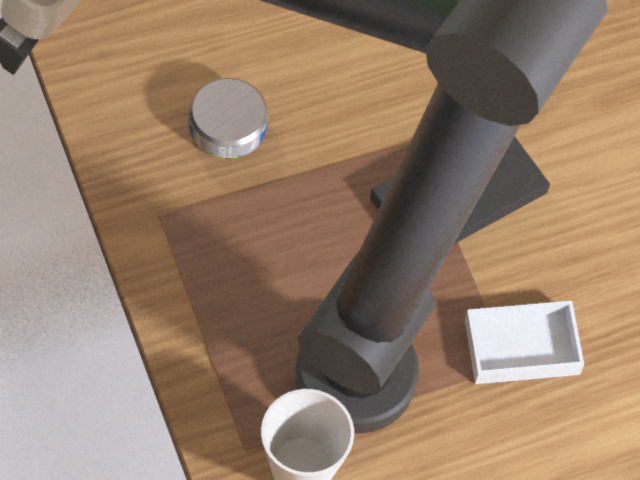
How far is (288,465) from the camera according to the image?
2.262 meters

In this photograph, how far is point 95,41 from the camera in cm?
247.5

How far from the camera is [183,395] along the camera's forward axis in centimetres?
229.3

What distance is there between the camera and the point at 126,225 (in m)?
2.376

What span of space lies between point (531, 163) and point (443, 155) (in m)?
0.654

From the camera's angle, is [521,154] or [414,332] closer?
[414,332]

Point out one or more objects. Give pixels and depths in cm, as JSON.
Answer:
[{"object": "can", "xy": [228, 118], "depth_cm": 240.2}]

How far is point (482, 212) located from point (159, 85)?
382 mm

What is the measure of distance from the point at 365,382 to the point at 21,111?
131.5cm

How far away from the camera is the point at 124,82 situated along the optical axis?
245.4 centimetres

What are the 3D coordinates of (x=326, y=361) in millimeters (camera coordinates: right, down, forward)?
(6, 118, 2180)

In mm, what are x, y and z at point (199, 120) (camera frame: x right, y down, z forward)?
(-129, -127, 2399)

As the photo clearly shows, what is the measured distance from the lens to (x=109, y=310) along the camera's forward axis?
3206 mm

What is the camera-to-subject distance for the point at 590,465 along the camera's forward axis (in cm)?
228.7

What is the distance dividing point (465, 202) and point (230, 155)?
0.608 metres

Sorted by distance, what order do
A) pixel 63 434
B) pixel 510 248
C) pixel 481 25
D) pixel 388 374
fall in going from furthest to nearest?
pixel 63 434
pixel 510 248
pixel 388 374
pixel 481 25

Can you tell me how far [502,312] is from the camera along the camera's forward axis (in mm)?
2334

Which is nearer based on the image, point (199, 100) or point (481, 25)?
point (481, 25)
